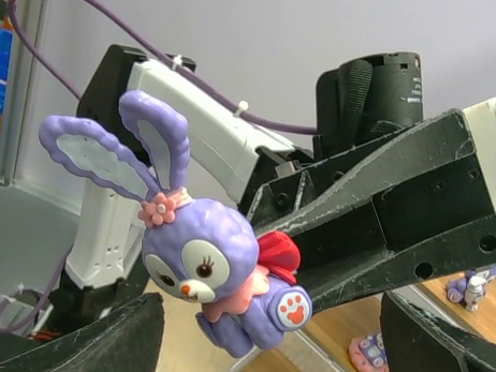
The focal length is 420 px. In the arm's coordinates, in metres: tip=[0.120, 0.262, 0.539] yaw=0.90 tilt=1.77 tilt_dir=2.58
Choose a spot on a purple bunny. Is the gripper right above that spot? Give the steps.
Purple bunny: at (205, 256)
Where the gripper would land: (270, 300)
Offset right in the picture ~ -0.031 m
Offset up in the picture ~ -0.021 m, ignoring height (the point only appears above the landing spot because of the viewpoint)
Picture right, in the arm's axes = (cos(yaw), sin(yaw)) = (cos(0.90), sin(0.90)) = (0.622, 0.783)
Picture up, in the arm's axes = (-sin(yaw), cos(yaw)) = (-0.783, 0.622)
Move = offset right * picture right + offset up * picture up = -0.031 * (0.622, 0.783) + (-0.021) * (-0.783, 0.622) = (-0.003, -0.037) m
Target = tip + move = (0.120, 0.262) + (-0.003, -0.037) = (0.117, 0.225) m
Distance to move = sqrt((-0.003)**2 + (-0.037)**2) = 0.037 m
Lined up (within 0.02 m)? 0.037 >= 0.02, so no
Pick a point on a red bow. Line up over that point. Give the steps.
Red bow: at (279, 253)
Where the gripper would land: (270, 300)
Offset right in the picture ~ -0.008 m, ignoring height (the point only appears right of the landing spot because of the viewpoint)
Offset up in the picture ~ -0.004 m
Picture right, in the arm's axes = (cos(yaw), sin(yaw)) = (cos(0.90), sin(0.90)) = (0.622, 0.783)
Picture up, in the arm's axes = (-sin(yaw), cos(yaw)) = (-0.783, 0.622)
Move = offset right * picture right + offset up * picture up = -0.008 * (0.622, 0.783) + (-0.004) * (-0.783, 0.622) = (-0.002, -0.009) m
Target = tip + move = (0.120, 0.262) + (-0.002, -0.009) = (0.118, 0.253) m
Distance to move = sqrt((-0.002)**2 + (-0.009)**2) = 0.009 m
Lined up to begin with (within 0.02 m)? 0.009 < 0.02, so yes
